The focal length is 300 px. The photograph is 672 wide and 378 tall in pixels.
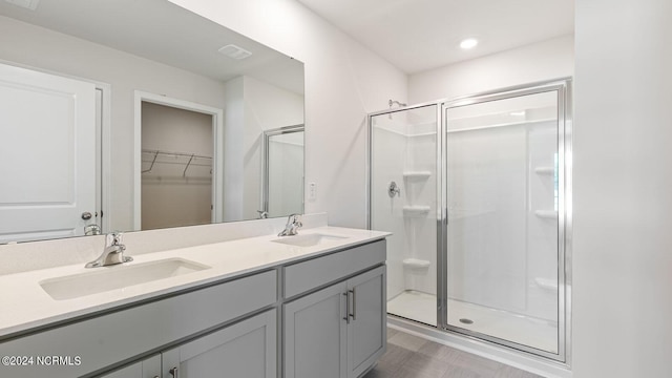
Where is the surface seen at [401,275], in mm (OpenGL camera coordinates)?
(675, -891, -3105)

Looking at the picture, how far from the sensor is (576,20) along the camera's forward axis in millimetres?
954

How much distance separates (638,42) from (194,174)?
1798mm

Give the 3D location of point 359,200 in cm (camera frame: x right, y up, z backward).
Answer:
(22, -10, -276)

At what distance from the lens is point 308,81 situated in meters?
2.21

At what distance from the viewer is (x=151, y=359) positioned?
0.85 m

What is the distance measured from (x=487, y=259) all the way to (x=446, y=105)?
58.8 inches

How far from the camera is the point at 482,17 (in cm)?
233

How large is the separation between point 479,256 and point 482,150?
0.99 meters

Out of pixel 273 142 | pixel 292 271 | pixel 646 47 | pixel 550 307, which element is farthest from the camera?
pixel 550 307

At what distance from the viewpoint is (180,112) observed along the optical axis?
153 centimetres

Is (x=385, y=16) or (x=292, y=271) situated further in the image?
(x=385, y=16)

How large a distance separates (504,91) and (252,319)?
217 centimetres

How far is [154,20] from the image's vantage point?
4.69ft

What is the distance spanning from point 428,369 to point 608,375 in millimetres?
1236

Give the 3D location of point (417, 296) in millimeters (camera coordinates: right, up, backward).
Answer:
(813, -1075, -3018)

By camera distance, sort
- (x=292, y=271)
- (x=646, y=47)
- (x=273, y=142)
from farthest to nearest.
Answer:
(x=273, y=142) → (x=292, y=271) → (x=646, y=47)

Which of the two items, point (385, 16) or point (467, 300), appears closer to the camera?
point (385, 16)

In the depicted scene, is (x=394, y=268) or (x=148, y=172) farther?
(x=394, y=268)

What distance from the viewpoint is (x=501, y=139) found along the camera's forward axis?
271 cm

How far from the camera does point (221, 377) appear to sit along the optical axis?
101cm

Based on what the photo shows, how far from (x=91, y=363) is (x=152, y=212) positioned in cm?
78

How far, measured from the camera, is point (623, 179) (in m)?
0.88
